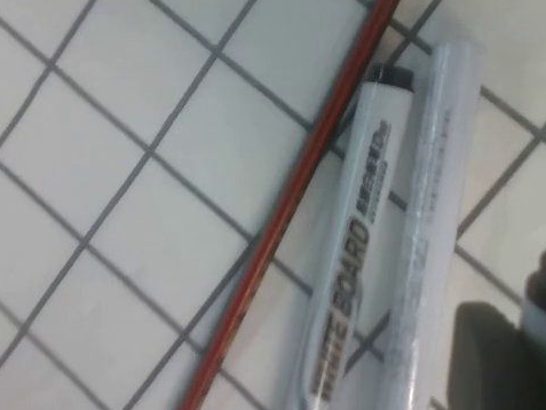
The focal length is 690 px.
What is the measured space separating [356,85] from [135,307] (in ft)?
0.37

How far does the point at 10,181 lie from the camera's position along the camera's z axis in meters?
0.27

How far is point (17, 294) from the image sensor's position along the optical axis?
0.27 m

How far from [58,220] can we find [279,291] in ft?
0.30

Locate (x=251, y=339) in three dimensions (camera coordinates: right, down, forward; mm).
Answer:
(-8, 47, 241)

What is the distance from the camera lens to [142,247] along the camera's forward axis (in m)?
0.25

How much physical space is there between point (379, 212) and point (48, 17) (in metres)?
0.14

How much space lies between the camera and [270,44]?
0.777 feet

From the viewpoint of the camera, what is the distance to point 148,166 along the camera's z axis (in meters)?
0.25

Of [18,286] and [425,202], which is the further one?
[18,286]

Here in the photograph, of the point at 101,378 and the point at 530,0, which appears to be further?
the point at 101,378

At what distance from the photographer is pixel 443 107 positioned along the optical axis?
209mm

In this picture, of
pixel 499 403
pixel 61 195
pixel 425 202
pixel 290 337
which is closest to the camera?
pixel 499 403

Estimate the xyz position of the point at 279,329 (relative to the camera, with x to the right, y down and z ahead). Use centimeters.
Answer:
(0.2, 4.3, 23.7)

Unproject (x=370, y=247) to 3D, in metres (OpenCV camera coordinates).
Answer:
(0.031, 0.014, 0.219)

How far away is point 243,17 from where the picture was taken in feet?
0.79

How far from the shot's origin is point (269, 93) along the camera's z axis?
0.778ft

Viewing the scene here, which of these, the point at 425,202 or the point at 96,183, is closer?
the point at 425,202

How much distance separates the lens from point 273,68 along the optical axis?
237mm

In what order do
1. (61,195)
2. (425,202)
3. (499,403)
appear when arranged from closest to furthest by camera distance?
(499,403) < (425,202) < (61,195)

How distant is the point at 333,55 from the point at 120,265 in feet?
0.36

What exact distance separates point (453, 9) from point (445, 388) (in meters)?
0.12

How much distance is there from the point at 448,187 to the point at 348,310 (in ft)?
0.17
